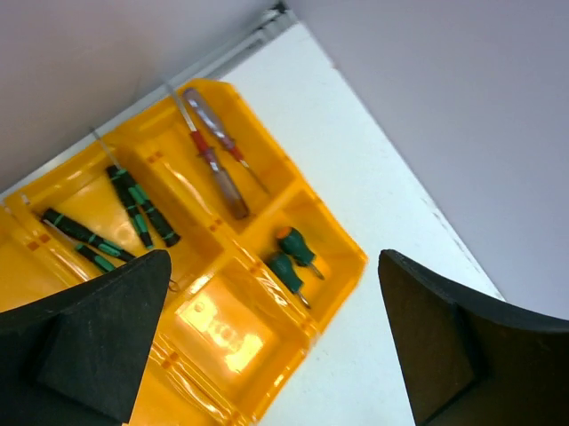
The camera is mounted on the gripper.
Question: Could you work out how far sideways the hand has to go to line up with the black-green screwdriver at (291, 241) (cm)? Tell me briefly.
Answer: From here, 1.2 cm to the right.

Question: Could you work out how far sideways the hand has to go to line up with the bright yellow plastic tray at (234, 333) (cm)? Tell me briefly.
Answer: From here, 5.8 cm to the left.

Question: how far in front of the tool tip is the bright yellow plastic tray, along the approach
Report lengths in cm. Tell me briefly.
Answer: Roughly 7.6 cm.

Question: How far is the black-green screwdriver at (291, 241) in front of your fingers, counting only the gripper's forward direction (cm)? Tell me briefly.
Answer: The black-green screwdriver at (291, 241): 17.5 cm.

